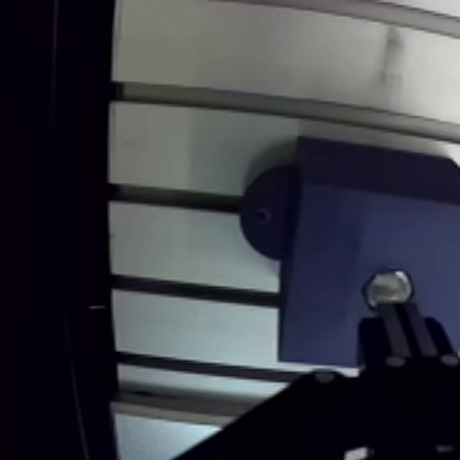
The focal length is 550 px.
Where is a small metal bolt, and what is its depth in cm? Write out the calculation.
Location: (398, 286)
Edge pixels: (364, 292), (410, 284)
Span in pixels = √((410 − 364)² + (292 − 284)²) = 47 px
Actual span ≈ 1.7 cm
Distance from the camera = focal length × actual span / span in pixels = 550 × 1.7 / 47 = 19.9 cm
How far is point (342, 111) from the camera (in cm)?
24.5
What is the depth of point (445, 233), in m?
0.192
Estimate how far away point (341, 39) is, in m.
0.224
